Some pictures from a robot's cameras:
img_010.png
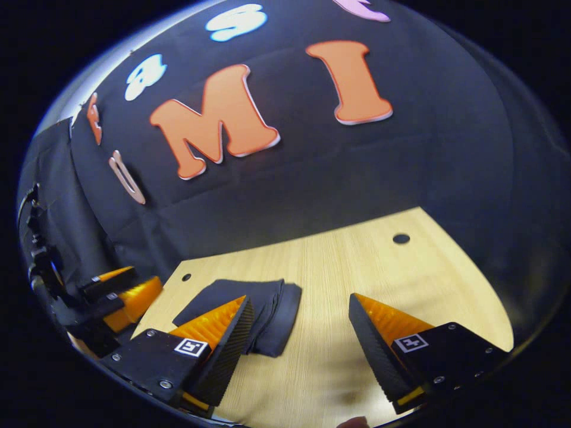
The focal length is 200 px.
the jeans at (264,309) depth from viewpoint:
15.6 inches
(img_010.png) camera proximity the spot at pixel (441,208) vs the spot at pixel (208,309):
The spot at pixel (208,309)
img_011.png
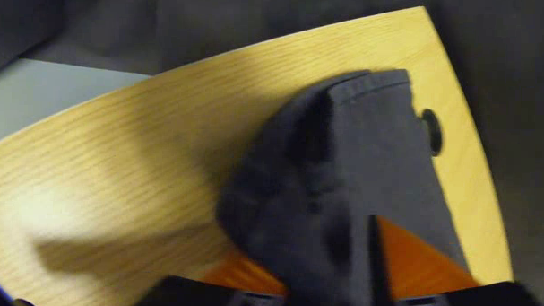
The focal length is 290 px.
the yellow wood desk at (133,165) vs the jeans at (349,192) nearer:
The yellow wood desk
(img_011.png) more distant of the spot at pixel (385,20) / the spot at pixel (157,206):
The spot at pixel (385,20)
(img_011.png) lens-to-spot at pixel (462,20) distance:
12.2 inches
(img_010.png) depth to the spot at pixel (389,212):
23.5 inches
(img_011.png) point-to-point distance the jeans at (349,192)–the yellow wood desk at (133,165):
5.0 inches
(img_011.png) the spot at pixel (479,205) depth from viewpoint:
14.7 inches
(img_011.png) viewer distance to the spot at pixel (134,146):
5.1 inches
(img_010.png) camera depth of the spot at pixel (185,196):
25.1 inches
